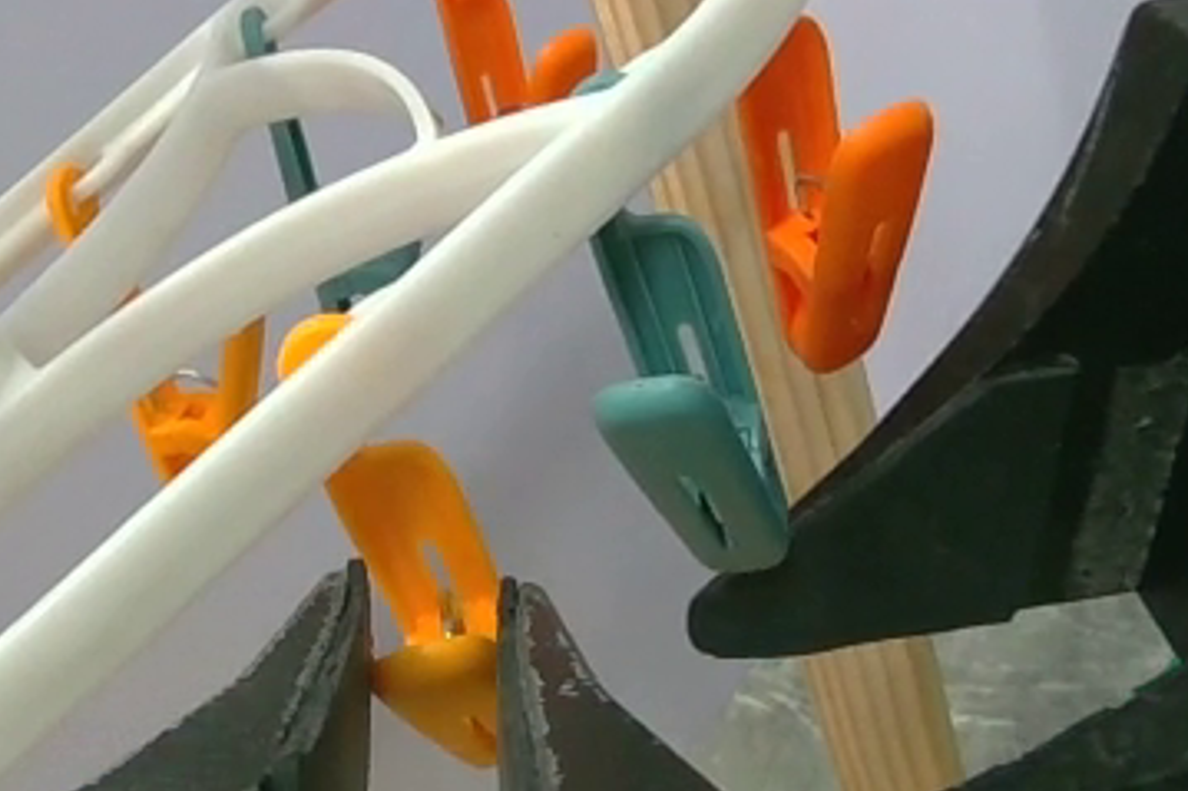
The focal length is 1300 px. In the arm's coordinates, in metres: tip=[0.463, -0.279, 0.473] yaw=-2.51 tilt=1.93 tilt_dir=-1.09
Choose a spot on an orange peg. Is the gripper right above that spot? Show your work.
Orange peg: pixel (425, 597)
Going straight down, the gripper lands at: (440, 609)
Offset right in the image ≈ -0.005 m
Offset up in the image ≈ 0.011 m
Image right, in the arm's axes = (cos(yaw), sin(yaw)) = (cos(-2.51), sin(-2.51)) = (-0.807, -0.590)
Image up, in the arm's axes = (-sin(yaw), cos(yaw)) = (0.590, -0.807)
Move = offset right × image right + offset up × image up = -0.005 × (-0.807, -0.590) + 0.011 × (0.590, -0.807) = (0.011, -0.006) m
New position = tip + move = (0.463, -0.279) + (0.011, -0.006) = (0.474, -0.285) m
Length of the move = √(0.011² + (-0.006)²) = 0.013 m
Lined up (within 0.02 m)? 0.013 < 0.02, so yes
